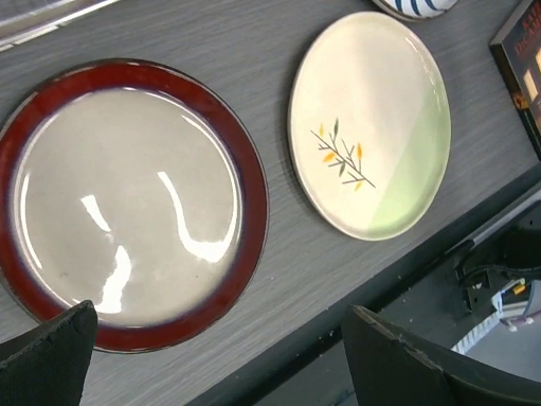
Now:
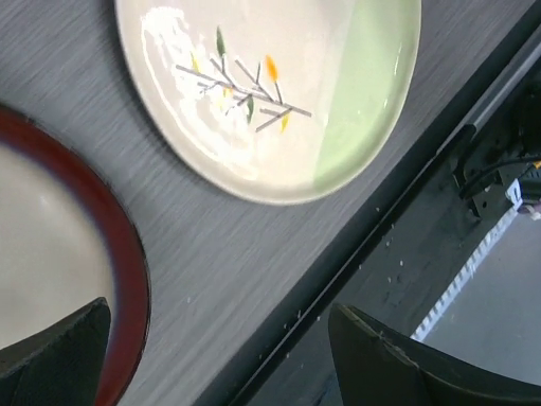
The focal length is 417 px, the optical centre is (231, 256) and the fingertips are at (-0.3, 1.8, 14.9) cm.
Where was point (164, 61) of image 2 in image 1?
[305, 125]
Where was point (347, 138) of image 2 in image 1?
[393, 211]
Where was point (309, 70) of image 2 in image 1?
[380, 160]
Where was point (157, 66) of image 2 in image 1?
[301, 126]
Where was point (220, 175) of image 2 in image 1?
[318, 201]
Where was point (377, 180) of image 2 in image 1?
[404, 250]
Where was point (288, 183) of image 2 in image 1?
[353, 224]
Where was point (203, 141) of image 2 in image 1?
[313, 177]
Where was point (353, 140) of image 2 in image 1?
[396, 214]
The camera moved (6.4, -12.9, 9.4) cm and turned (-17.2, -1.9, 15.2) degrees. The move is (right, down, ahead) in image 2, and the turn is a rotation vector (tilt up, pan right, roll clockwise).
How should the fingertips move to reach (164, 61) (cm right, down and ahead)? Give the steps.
In image 1: (305, 125)
Lens distortion: small
With the camera's turn undone = (305, 125) rotated by (17.2, 1.9, -15.2) degrees = (271, -53)
Disparity in y = -53 - 61 = -114 px
Pixels from centre = -53 - 256 = -309 px
Depth = (focal length · move down - pixels from centre · move ahead) / disparity = (417 · (-12.9) - (-309) · 9.4) / (-114) = (-5379.3 - (-2904.6)) / (-114) = -2474.7 / (-114) = 21.7 cm
Right of the camera = (x - centre x) · depth / focal length = (164 - 231) · 21.7 / 417 = -3.5 cm
Down from the camera = (y - centre y) · depth / focal length = (61 - 256) · 21.7 / 417 = -10.1 cm
From the fingertips = (right, down, depth) - fingertips = (-3.5, -10.1, 21.7) - (-0.3, 1.8, 14.9) = (-3.2, -11.9, 6.8) cm
Between the fingers? no
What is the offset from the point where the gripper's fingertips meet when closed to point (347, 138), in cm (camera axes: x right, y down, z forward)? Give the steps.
In image 1: (393, 211)
Lens distortion: small
With the camera's turn undone = (393, 211) rotated by (17.2, 1.9, -15.2) degrees = (389, 26)
Disparity in y = 26 - 138 = -112 px
Pixels from centre = 26 - 256 = -230 px
Depth = (focal length · move down - pixels from centre · move ahead) / disparity = (417 · (-12.9) - (-230) · 9.4) / (-112) = (-5379.3 - (-2162)) / (-112) = -3217.3 / (-112) = 28.7 cm
Right of the camera = (x - centre x) · depth / focal length = (347 - 231) · 28.7 / 417 = 8.0 cm
Down from the camera = (y - centre y) · depth / focal length = (138 - 256) · 28.7 / 417 = -8.1 cm
From the fingertips = (right, down, depth) - fingertips = (8.0, -8.1, 28.7) - (-0.3, 1.8, 14.9) = (8.3, -9.9, 13.8) cm
Between the fingers? no
